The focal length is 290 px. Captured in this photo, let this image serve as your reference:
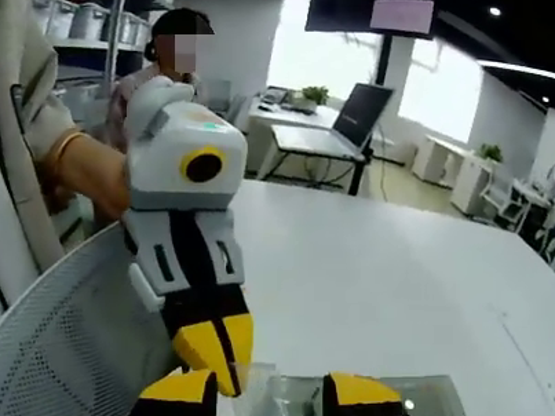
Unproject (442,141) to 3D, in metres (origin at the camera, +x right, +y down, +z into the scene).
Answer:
(2.965, -1.288, 4.576)

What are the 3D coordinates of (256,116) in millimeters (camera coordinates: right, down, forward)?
(-151, -693, 2115)

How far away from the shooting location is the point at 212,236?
0.197 metres

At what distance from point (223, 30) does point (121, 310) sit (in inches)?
193.86

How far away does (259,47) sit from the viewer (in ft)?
13.760

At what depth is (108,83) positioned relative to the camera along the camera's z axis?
1668 millimetres

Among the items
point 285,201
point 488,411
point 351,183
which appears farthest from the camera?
point 351,183

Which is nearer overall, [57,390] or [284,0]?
[57,390]

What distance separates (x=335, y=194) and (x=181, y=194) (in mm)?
705

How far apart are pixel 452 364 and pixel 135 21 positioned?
271.6cm

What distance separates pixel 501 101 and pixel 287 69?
4.173 metres

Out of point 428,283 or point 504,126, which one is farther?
point 504,126

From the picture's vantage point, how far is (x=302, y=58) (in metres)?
4.262

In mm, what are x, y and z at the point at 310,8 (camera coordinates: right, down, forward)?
(137, -822, 986)

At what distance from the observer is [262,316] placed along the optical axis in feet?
1.232

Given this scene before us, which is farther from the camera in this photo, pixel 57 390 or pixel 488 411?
pixel 488 411

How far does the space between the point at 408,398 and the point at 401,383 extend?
0.021 meters

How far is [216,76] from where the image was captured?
4.353 meters

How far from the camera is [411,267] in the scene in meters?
0.552

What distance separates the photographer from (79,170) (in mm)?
246

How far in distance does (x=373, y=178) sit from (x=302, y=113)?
5.076ft

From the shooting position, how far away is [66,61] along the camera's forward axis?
150.3 cm

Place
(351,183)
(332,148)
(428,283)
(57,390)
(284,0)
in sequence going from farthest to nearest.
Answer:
(284,0)
(351,183)
(332,148)
(428,283)
(57,390)
